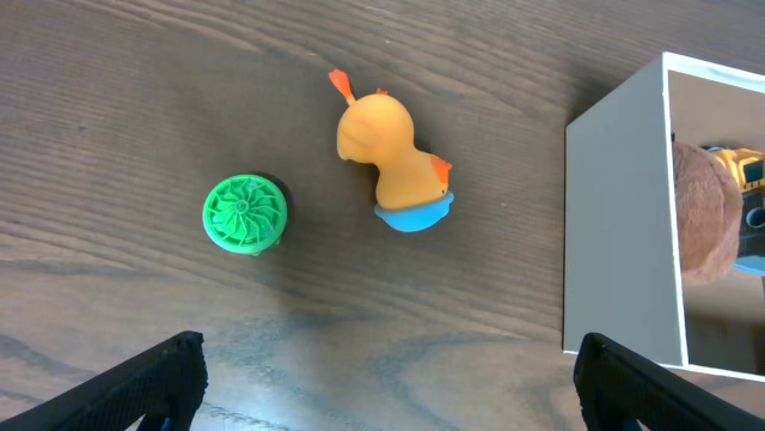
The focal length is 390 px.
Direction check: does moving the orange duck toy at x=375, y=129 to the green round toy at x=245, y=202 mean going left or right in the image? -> left
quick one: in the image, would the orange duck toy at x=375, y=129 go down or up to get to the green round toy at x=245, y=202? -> down
